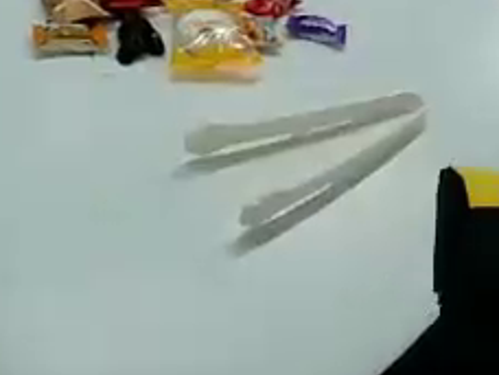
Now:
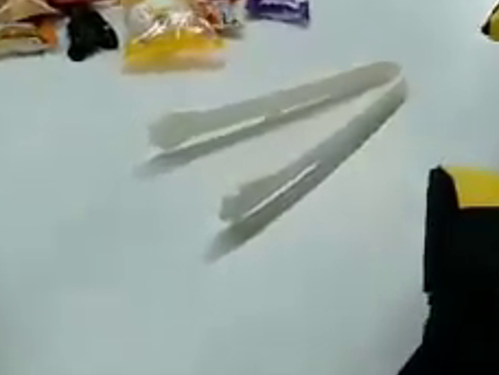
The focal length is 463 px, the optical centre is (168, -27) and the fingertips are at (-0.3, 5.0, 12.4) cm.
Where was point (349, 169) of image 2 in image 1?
[362, 189]
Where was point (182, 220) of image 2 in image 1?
[204, 223]
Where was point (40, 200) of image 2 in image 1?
[79, 193]
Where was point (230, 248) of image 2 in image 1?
[246, 252]
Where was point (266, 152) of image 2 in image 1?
[289, 167]
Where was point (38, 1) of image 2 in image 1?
[91, 3]
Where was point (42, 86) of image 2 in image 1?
[89, 88]
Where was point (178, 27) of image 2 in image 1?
[221, 41]
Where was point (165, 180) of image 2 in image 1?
[193, 185]
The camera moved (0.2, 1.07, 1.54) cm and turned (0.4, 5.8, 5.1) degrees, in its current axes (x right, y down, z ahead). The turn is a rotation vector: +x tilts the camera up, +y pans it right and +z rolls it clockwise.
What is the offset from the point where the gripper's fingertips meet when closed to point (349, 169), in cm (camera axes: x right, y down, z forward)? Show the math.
Match in image 1: (362, 189)
Lens distortion: too large to triangulate
Depth ≈ 16.8 cm
Right of the camera ≈ 7.4 cm
Down from the camera ≈ 8.1 cm
From the fingertips = (right, down, depth) - fingertips = (7.4, 8.1, 16.8) - (-0.3, 5.0, 12.4) = (7.7, 3.1, 4.4) cm
Between the fingers? no
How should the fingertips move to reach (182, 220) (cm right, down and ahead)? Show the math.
Match in image 1: (204, 223)
Lens distortion: too large to triangulate
Depth ≈ 14.3 cm
Right of the camera ≈ 0.5 cm
Down from the camera ≈ 8.5 cm
From the fingertips = (right, down, depth) - fingertips = (0.5, 8.5, 14.3) - (-0.3, 5.0, 12.4) = (0.8, 3.5, 1.9) cm
Between the fingers? no
